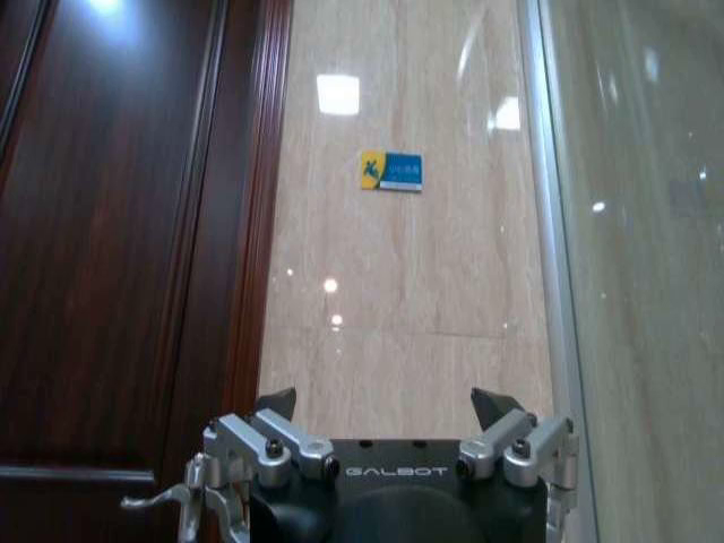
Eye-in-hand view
(1) Give me the range from the camera to the point at (339, 179). Tell me briefly.
Solution: Looks like 710 mm.
(2) From the camera, how far is the point at (25, 200)? Tell me briefly.
Solution: It's roughly 772 mm from the lens.
(3) How far do you reckon the point at (355, 95) is from the point at (129, 489)? Tell me briefly.
Solution: Looks like 702 mm.
